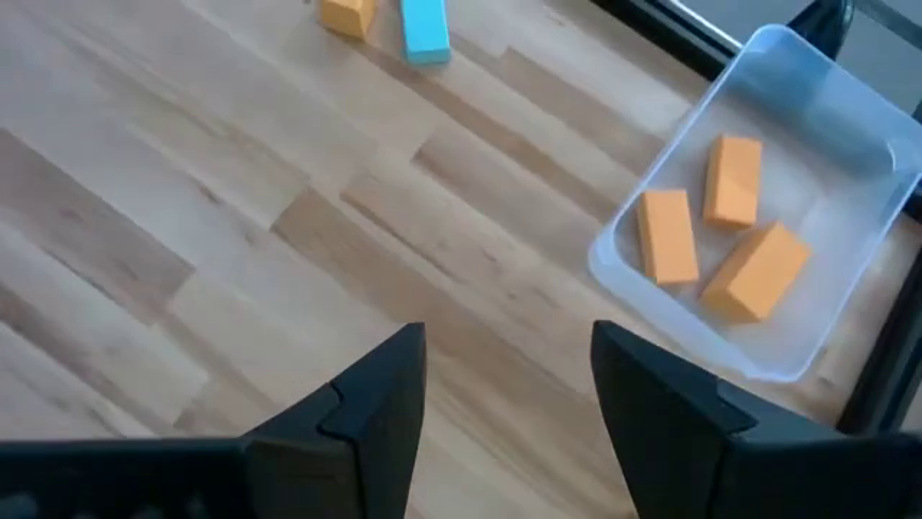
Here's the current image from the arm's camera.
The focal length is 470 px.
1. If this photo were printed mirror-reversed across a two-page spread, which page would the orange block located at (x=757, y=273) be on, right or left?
left
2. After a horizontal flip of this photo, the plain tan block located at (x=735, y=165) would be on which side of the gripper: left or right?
left
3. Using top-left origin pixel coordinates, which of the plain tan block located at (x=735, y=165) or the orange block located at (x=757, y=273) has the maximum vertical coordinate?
the orange block
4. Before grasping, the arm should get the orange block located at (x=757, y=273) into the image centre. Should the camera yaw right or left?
right
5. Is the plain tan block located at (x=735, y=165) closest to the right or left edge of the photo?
right
